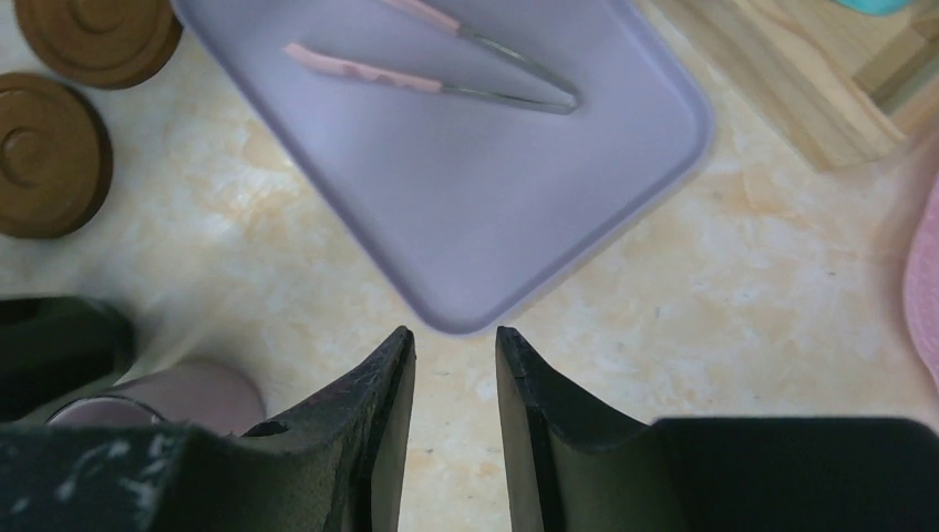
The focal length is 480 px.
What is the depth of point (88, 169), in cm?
31.4
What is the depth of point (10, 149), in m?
0.320
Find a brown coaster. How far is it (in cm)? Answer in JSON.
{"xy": [53, 135], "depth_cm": 31.6}
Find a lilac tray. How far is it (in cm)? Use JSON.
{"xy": [477, 188], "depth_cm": 30.8}
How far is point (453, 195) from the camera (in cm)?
30.9
